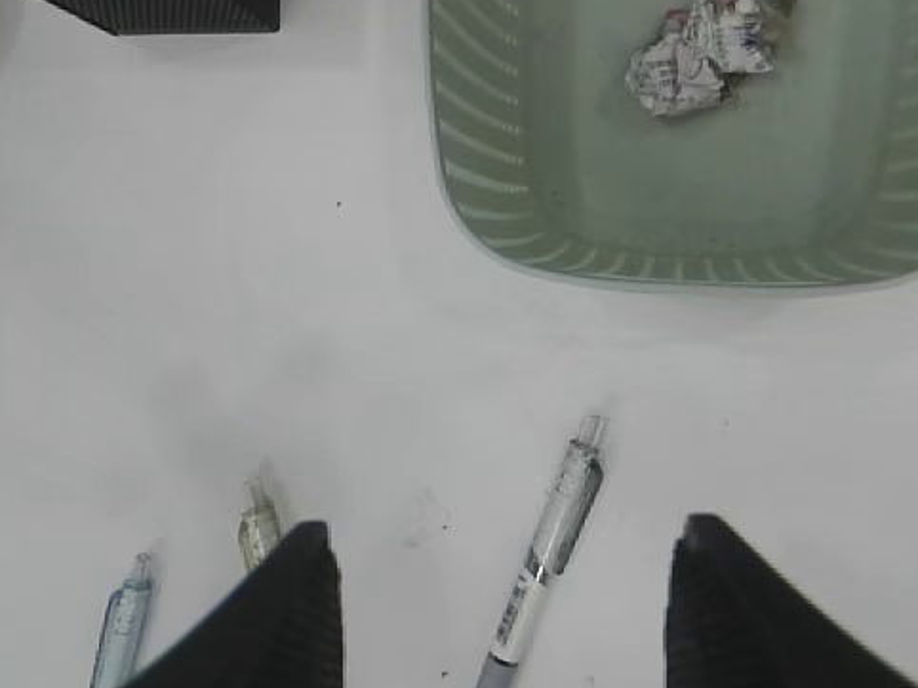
planar gripper move to the grey pen at (128,605)	0.14 m to the left, 0.17 m down
the grey pen at (128,605) distance from viewpoint	0.37 m
